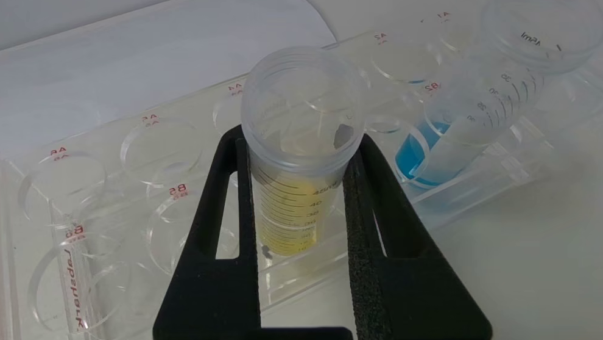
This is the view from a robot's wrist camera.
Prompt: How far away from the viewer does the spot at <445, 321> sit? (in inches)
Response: About 2.8in.

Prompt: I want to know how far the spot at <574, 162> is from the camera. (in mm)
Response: About 242mm.

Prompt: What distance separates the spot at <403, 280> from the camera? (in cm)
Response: About 7.7cm.

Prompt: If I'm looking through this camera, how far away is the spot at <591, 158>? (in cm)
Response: About 24.5cm.

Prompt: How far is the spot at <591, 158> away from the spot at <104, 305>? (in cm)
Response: About 28.0cm.

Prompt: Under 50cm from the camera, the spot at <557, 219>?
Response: Yep.

